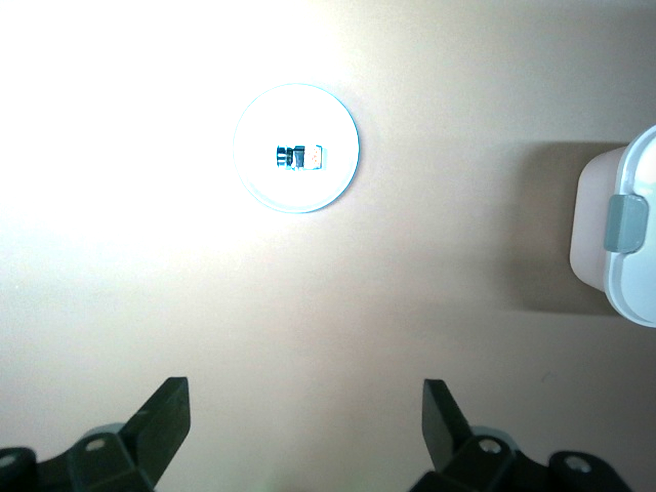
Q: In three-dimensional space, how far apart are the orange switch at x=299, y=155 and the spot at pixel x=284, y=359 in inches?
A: 12.9 inches
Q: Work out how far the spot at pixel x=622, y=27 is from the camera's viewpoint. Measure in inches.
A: Roughly 21.8 inches.
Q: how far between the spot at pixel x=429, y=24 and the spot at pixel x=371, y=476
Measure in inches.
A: Straight line: 28.4 inches.
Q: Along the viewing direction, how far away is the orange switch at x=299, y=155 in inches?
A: It's 22.9 inches away.
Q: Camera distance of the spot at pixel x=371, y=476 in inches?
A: 26.4 inches or so.
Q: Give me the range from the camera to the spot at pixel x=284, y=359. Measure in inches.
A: Estimated at 25.7 inches.
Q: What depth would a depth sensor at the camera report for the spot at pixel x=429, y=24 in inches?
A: 22.4 inches from the camera.
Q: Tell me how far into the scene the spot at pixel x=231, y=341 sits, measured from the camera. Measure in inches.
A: The camera is 25.7 inches from the spot at pixel x=231, y=341.
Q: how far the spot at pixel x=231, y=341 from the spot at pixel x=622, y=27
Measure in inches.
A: About 29.3 inches, straight-line.
